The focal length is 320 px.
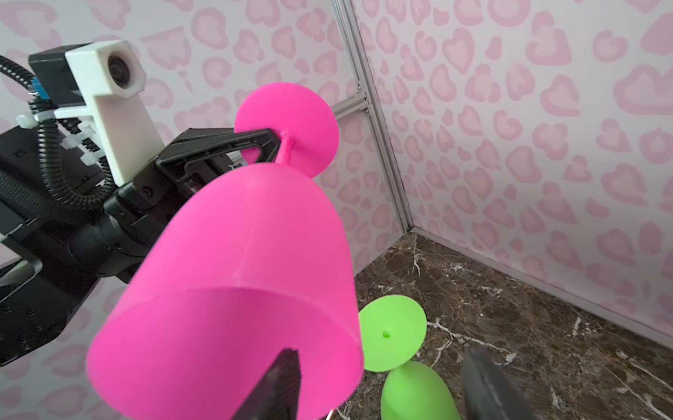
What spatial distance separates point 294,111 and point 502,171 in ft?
1.707

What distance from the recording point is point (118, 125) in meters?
0.233

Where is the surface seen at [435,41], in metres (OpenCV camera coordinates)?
(0.197, -0.311, 0.589)

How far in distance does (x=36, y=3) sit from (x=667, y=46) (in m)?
0.894

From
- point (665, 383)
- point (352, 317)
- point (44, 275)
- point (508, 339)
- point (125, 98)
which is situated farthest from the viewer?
point (508, 339)

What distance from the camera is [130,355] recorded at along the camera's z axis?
10.9 cm

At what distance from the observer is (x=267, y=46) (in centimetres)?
70.7

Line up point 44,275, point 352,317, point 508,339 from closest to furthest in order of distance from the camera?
1. point 352,317
2. point 44,275
3. point 508,339

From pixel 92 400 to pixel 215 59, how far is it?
67.2 centimetres

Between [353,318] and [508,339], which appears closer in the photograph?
[353,318]

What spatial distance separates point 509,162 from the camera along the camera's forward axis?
576 millimetres

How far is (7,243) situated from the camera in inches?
10.73

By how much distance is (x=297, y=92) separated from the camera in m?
0.222

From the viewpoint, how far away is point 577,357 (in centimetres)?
49.1

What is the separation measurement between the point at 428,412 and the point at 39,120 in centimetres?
38.0

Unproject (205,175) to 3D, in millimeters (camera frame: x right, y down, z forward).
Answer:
(-92, -25, 246)

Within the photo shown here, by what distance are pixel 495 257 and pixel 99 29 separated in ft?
2.936

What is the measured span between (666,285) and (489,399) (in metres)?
0.603

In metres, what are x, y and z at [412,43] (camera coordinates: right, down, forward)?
(0.163, -0.331, 0.639)

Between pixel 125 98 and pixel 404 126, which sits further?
pixel 404 126

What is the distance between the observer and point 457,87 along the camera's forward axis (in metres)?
0.599

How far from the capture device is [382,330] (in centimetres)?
30.4
